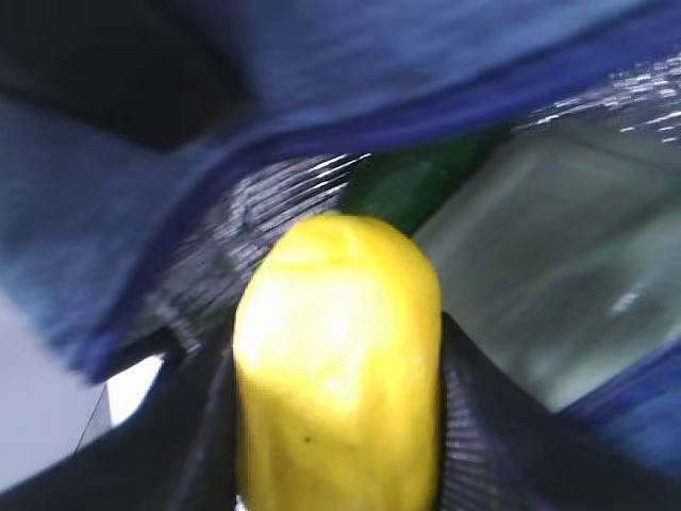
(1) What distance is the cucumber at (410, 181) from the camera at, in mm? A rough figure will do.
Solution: 207 millimetres
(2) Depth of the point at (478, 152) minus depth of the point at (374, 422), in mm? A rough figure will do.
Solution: 135 millimetres
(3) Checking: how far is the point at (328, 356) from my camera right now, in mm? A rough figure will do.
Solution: 86 millimetres
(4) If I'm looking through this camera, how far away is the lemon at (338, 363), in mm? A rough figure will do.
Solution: 86 millimetres
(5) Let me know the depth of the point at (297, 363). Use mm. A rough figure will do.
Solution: 87 millimetres
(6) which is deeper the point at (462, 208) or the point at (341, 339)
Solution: The point at (462, 208)
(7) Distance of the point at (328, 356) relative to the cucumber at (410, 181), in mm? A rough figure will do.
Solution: 131 millimetres
